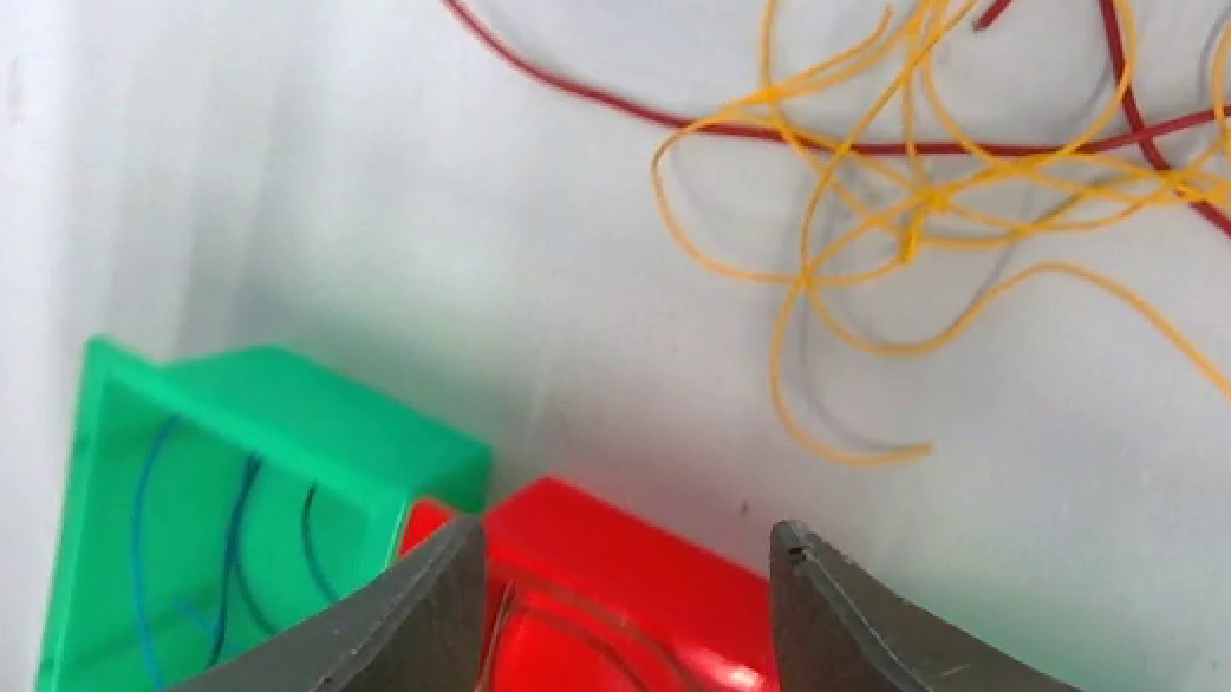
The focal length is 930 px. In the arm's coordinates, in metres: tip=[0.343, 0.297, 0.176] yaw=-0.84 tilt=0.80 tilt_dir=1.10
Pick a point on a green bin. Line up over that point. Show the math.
Green bin: at (246, 485)
Spot straight below the gripper: (799, 412)
Offset right in the image: about -0.219 m
Offset up in the image: about -0.037 m
Image right, in the arm's axes = (cos(yaw), sin(yaw)) = (cos(-0.84), sin(-0.84)) = (0.667, -0.745)
Image up, in the arm's axes = (-sin(yaw), cos(yaw)) = (0.745, 0.667)
Move = offset right * image right + offset up * image up = -0.219 * (0.667, -0.745) + (-0.037) * (0.745, 0.667) = (-0.174, 0.138) m
Target = tip + move = (0.343, 0.297) + (-0.174, 0.138) = (0.169, 0.435) m
Distance to move = sqrt((-0.174)^2 + 0.138^2) = 0.222 m
Lined up before moving (within 0.02 m)? 0.222 >= 0.02, so no
